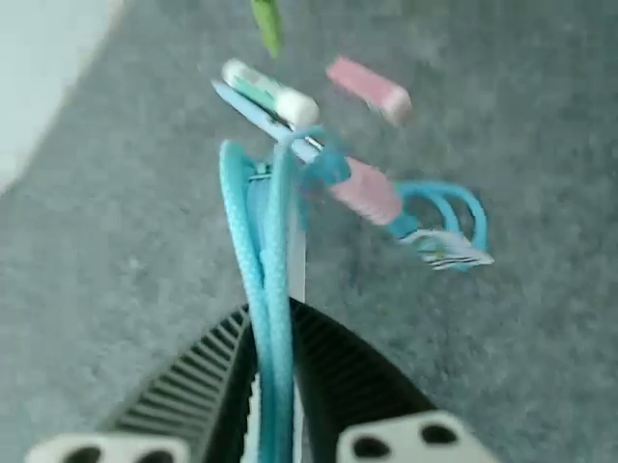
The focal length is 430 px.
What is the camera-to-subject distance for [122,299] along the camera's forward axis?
0.298 meters

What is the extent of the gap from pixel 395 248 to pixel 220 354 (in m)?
0.141

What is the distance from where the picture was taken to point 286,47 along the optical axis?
1.005 feet

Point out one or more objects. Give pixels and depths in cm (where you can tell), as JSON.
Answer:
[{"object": "pink tag", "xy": [363, 188]}, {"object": "pouch", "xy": [260, 208], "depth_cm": 12.3}]

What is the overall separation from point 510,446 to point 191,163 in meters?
0.252

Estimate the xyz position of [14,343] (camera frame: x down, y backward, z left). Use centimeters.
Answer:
(8.7, -34.2, 23.0)

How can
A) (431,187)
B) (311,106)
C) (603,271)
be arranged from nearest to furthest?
1. (603,271)
2. (431,187)
3. (311,106)

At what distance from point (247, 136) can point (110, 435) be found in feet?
0.795

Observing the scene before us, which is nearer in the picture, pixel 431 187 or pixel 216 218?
pixel 431 187

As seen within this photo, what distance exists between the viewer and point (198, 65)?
1.129ft

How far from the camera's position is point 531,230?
0.199 metres

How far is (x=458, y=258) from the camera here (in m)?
0.208

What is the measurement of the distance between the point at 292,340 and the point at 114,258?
0.247m

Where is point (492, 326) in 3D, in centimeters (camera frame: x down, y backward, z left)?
(4.1, -19.3, -8.2)

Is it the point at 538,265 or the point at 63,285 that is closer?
the point at 538,265

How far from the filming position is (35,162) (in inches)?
16.25

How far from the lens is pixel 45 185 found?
391 millimetres

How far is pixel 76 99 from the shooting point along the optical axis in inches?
16.16
